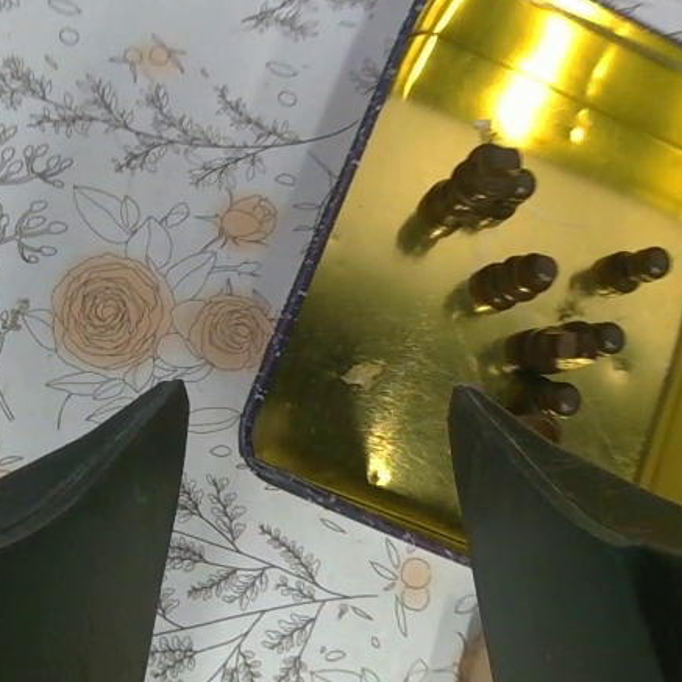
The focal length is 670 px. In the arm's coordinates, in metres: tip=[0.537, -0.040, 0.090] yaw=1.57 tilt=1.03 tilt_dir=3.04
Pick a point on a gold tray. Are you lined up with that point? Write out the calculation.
Gold tray: at (376, 300)
Where the gripper would land, going straight down: (288, 404)
Gap right in the image ≈ 0.030 m
Gap up in the image ≈ 0.036 m
Image right, in the arm's axes = (cos(yaw), sin(yaw)) = (cos(1.57), sin(1.57)) = (0.001, 1.000)
Image up, in the arm's axes = (-sin(yaw), cos(yaw)) = (-1.000, 0.001)
Move = gap right × image right + gap up × image up = 0.030 × (0.001, 1.000) + 0.036 × (-1.000, 0.001) = (-0.036, 0.030) m
Target = tip + move = (0.537, -0.040) + (-0.036, 0.030) = (0.501, -0.010) m
Length of the move = √((-0.036)² + 0.030²) = 0.047 m
Lined up (within 0.02 m)? 0.047 ≥ 0.02, so no
